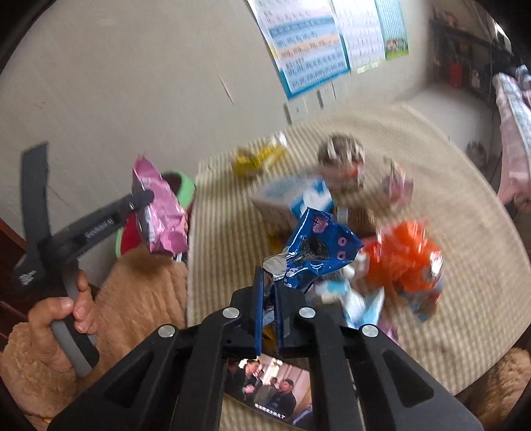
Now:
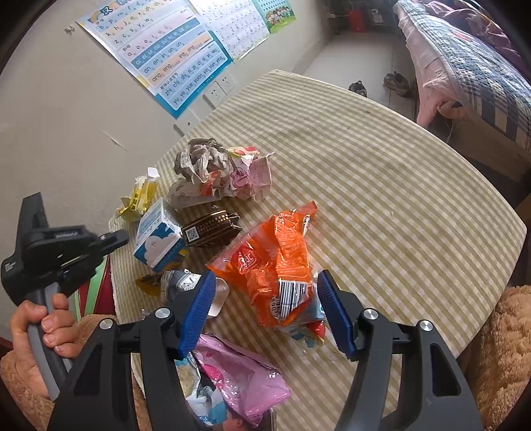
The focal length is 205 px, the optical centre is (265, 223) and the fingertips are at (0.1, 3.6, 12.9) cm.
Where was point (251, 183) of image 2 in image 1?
[401, 195]
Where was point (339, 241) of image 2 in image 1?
[446, 265]
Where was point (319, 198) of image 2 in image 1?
[438, 229]
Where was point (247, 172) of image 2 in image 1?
[402, 186]
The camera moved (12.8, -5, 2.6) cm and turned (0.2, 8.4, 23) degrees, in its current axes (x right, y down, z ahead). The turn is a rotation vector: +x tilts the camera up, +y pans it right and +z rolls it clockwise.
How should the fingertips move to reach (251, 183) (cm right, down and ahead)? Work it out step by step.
Same point in image 1: (401, 195)
Lens distortion: too large to triangulate
Depth by eye: about 21.6 cm
Right of the camera = (x - centre x) * depth / focal length = (251 - 265) * 21.6 / 205 = -1.5 cm
Down from the camera = (y - centre y) * depth / focal length = (183 - 223) * 21.6 / 205 = -4.2 cm
Offset = (right, down, depth) - fingertips = (-1.5, -4.2, 21.6) - (0.1, 3.6, 12.9) = (-1.6, -7.8, 8.7) cm
Is that point where the fingertips would close? no
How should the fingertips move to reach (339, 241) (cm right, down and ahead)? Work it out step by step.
Same point in image 1: (446, 265)
Lens distortion: too large to triangulate
Depth by eye: about 17.8 cm
Right of the camera: about 6.7 cm
Down from the camera: about 1.6 cm
Offset = (right, down, depth) - fingertips = (6.7, 1.6, 17.8) - (0.1, 3.6, 12.9) = (6.6, -2.0, 4.9) cm
Is that point where the fingertips would close? no
